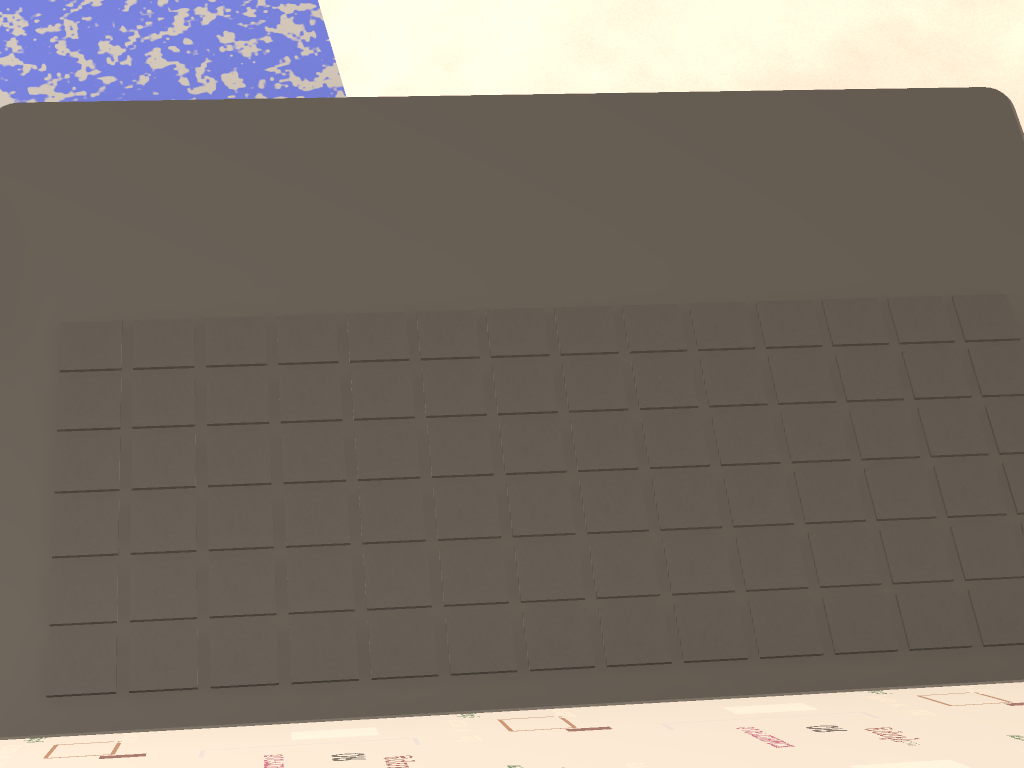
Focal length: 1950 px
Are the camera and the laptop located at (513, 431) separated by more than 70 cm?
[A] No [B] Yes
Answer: A
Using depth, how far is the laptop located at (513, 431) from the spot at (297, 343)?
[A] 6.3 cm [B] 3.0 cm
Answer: A
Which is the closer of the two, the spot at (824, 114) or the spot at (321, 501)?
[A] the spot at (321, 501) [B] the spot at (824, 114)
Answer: A
